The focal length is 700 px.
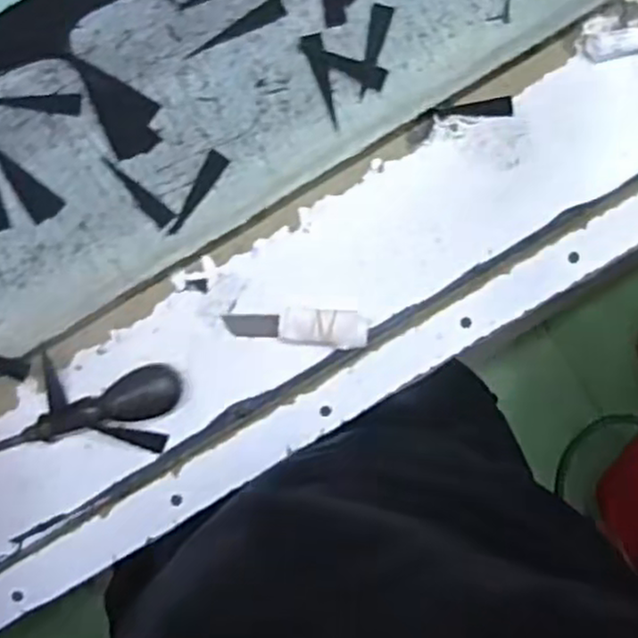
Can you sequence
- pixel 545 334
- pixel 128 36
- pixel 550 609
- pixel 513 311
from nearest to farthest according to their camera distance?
pixel 550 609, pixel 128 36, pixel 513 311, pixel 545 334

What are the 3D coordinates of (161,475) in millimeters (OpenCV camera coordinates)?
(-117, 110, 535)

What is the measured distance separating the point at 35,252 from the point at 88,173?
0.07m

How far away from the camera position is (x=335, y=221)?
1.723ft

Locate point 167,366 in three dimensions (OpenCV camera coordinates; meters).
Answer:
(-0.114, 0.032, 0.527)

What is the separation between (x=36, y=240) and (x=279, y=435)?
0.731ft

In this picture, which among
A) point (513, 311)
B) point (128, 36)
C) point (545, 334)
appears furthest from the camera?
point (545, 334)

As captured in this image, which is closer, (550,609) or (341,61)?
(550,609)

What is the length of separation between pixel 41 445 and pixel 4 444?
0.089 feet

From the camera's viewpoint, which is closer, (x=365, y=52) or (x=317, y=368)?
(x=365, y=52)

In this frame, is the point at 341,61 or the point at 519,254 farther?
the point at 519,254

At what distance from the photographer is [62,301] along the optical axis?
1.599ft

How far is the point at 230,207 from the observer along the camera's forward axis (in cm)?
48.3

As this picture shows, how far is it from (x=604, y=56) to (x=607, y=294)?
126.0 centimetres

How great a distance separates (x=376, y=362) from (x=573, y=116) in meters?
0.23

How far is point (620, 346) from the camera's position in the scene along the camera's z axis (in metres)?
1.69

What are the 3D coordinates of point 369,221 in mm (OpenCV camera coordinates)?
(37, -76, 529)

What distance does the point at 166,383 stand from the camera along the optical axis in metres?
0.52

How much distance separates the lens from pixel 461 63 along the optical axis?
1.557 ft

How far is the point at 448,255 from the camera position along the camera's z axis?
1.767 feet

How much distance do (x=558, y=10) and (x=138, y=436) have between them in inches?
17.09

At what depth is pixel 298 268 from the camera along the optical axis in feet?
1.74

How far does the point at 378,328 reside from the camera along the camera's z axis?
1.753 ft
